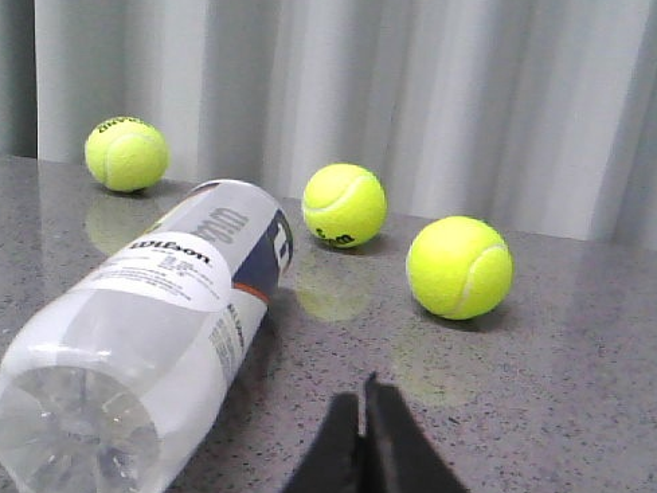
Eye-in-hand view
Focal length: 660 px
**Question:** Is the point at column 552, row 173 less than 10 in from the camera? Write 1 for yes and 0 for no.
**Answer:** 0

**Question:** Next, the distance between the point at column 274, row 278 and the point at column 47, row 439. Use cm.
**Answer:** Roughly 14.6 cm.

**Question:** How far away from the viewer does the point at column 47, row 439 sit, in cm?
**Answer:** About 22.5 cm from the camera.

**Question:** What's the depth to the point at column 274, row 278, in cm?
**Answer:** I'd say 34.6 cm.

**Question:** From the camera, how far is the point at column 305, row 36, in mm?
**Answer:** The point at column 305, row 36 sits about 628 mm away.

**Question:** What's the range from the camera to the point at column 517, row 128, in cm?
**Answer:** Around 66.0 cm.

